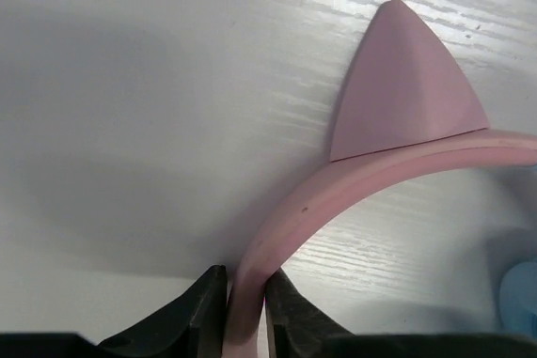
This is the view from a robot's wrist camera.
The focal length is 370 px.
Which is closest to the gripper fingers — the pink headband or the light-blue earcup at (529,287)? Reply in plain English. closer: the pink headband
